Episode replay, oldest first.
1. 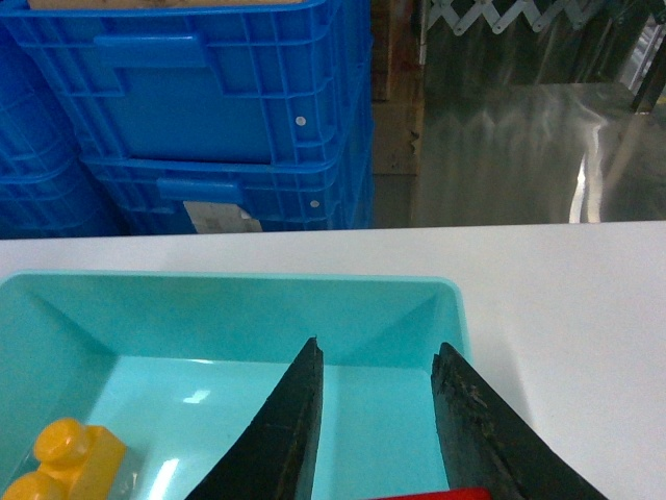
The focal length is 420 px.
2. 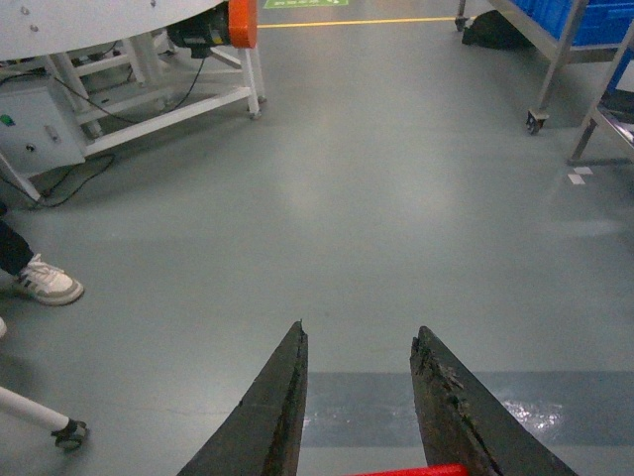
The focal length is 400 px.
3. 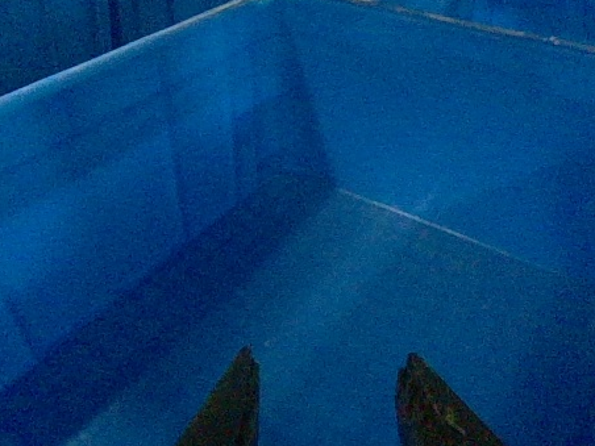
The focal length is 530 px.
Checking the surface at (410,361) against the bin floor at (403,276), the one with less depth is the surface at (410,361).
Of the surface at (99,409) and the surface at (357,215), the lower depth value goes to the surface at (99,409).
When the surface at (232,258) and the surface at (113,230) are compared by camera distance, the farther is the surface at (232,258).
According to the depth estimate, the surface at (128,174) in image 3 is 13 inches from the camera.
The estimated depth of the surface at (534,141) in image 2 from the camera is 73 inches.
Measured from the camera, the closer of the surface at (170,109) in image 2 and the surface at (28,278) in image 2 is the surface at (28,278) in image 2.
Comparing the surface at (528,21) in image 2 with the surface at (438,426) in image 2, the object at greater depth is the surface at (528,21) in image 2.
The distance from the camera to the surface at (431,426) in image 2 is 3 inches.
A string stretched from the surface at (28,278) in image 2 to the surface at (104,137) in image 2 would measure 29 inches.
